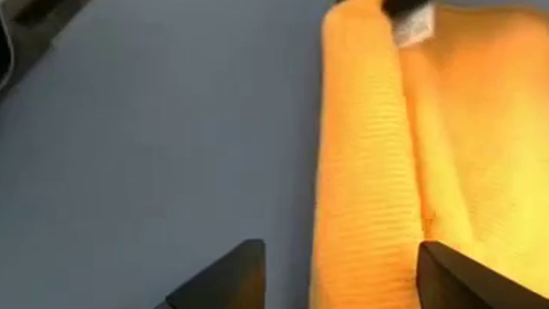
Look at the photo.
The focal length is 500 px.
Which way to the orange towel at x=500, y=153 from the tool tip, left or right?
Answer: right
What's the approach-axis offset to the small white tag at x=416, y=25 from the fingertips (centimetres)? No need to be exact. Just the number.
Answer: 10
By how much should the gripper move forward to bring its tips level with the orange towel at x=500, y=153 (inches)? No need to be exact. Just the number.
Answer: 3
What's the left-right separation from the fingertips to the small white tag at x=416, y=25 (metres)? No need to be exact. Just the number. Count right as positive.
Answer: 0.04
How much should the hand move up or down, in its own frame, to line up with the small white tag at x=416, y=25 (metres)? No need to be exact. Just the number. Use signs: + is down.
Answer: -0.04
